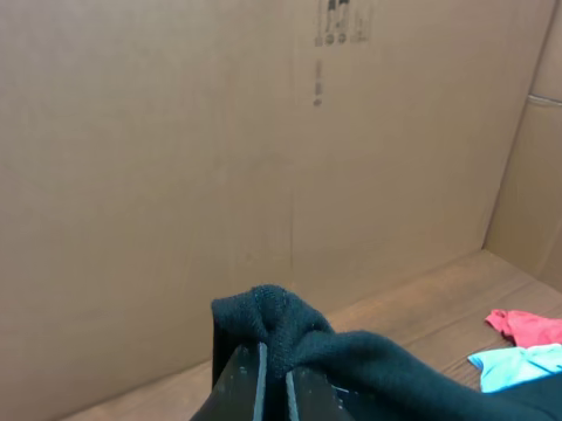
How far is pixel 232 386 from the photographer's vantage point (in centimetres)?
6.3

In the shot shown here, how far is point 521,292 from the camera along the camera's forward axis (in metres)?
1.01

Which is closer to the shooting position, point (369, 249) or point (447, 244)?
point (369, 249)

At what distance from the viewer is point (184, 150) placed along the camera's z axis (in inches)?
23.56

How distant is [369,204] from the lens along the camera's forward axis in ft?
2.80

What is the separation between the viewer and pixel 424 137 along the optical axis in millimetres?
838

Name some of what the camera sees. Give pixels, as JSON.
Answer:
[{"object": "black fabric", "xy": [281, 318]}]

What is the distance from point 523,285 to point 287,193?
0.76 metres

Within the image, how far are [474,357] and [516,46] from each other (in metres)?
0.69

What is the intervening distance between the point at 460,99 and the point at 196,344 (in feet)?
2.57

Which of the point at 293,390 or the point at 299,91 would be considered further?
the point at 299,91

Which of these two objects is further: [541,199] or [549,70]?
[541,199]

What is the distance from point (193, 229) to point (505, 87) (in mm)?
780

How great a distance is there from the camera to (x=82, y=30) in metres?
0.47

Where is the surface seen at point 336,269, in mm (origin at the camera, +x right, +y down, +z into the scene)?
(131, 140, 903)

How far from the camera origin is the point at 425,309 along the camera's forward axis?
967 millimetres

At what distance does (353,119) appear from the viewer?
0.73 metres

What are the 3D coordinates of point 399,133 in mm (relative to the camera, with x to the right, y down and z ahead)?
(249, -161, 799)
